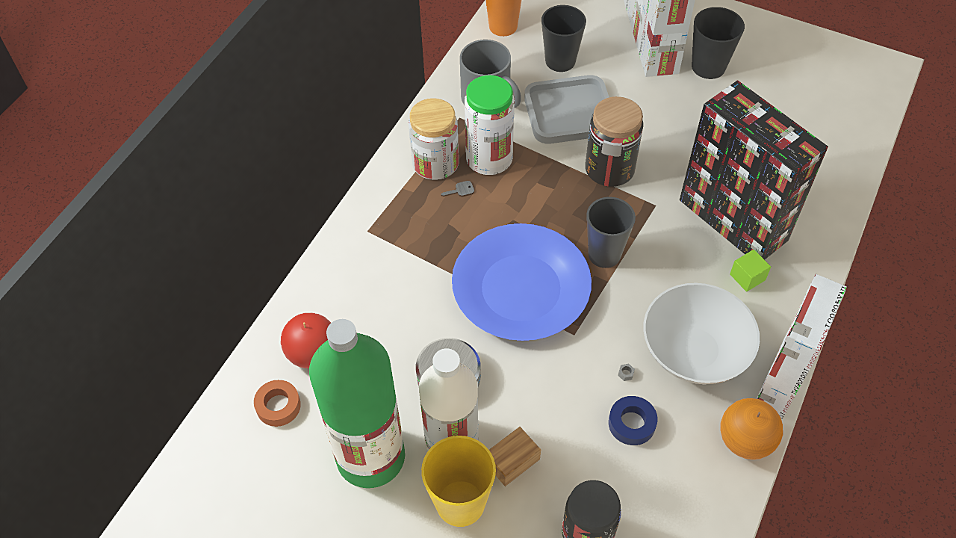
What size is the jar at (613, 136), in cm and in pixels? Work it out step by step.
Real size ≈ 13.4 cm
Endpoints: (605, 185), (621, 97)
Size in the image = √((621 - 605)² + (185 - 97)²) = 89 px
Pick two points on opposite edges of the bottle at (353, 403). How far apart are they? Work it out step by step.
Real size ≈ 8.4 cm
Endpoints: (319, 409), (395, 396)
Size in the image = √((395 - 319)² + (409 - 396)²) = 77 px
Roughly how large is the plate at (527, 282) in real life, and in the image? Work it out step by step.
Real size ≈ 19.3 cm
Endpoints: (452, 282), (591, 282)
Size in the image = 591 - 452 = 139 px
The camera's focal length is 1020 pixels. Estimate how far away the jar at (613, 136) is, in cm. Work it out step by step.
Distance from the camera = focal length · real size / size in the image = 1020 · 13.4 / 89 = 153.6 cm
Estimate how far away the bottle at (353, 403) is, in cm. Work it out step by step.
Distance from the camera = focal length · real size / size in the image = 1020 · 8.4 / 77 = 111.3 cm
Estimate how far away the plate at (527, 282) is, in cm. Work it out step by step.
Distance from the camera = focal length · real size / size in the image = 1020 · 19.3 / 139 = 141.6 cm
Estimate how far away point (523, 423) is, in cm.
131.7
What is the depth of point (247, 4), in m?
3.109
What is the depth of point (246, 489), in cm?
126.9
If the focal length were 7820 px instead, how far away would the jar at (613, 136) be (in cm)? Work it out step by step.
Distance from the camera = focal length · real size / size in the image = 7820 · 13.4 / 89 = 1177.4 cm
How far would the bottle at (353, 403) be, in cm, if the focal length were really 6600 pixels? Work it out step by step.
Distance from the camera = focal length · real size / size in the image = 6600 · 8.4 / 77 = 720.0 cm
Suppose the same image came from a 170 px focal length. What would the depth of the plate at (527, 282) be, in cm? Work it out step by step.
Distance from the camera = focal length · real size / size in the image = 170 · 19.3 / 139 = 23.6 cm
